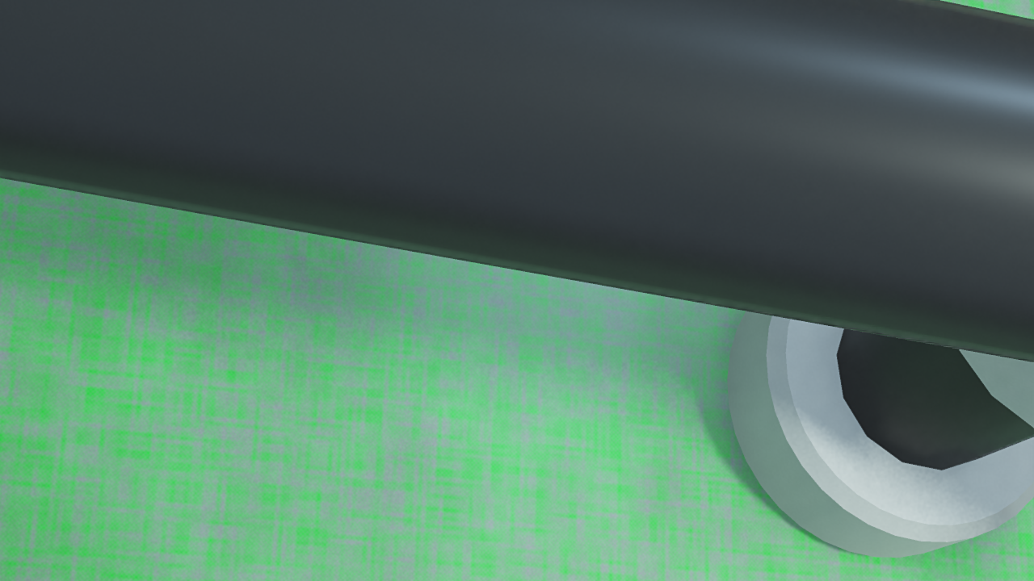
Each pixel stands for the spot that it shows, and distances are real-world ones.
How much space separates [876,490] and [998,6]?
0.646 ft

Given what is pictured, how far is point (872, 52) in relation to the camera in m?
0.25

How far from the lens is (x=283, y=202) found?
253mm

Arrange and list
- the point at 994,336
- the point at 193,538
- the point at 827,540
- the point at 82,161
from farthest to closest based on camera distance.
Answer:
the point at 827,540 > the point at 193,538 > the point at 994,336 > the point at 82,161

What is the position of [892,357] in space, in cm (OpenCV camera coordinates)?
(9.8, 1.7, 44.5)

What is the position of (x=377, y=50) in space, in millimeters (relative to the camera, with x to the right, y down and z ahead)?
(-20, -34, 240)

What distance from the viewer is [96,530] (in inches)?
17.13

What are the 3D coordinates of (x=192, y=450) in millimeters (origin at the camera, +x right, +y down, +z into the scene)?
(-86, 42, 448)

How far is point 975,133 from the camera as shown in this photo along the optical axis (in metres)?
0.25

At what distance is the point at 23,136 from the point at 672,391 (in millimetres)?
281

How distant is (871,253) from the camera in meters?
0.26

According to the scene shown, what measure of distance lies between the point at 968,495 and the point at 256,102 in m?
0.29

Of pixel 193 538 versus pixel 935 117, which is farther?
pixel 193 538

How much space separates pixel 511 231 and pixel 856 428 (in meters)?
0.24

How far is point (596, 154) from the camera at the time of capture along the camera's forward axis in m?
0.24

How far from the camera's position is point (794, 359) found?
1.540 ft

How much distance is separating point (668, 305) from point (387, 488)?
0.338 ft

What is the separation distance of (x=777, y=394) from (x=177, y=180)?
253mm

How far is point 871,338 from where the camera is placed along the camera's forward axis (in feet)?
1.49

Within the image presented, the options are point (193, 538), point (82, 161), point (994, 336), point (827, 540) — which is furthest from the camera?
point (827, 540)

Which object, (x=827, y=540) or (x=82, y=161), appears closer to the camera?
(x=82, y=161)

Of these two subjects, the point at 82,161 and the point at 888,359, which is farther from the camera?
the point at 888,359

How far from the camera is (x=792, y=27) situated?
0.25 metres
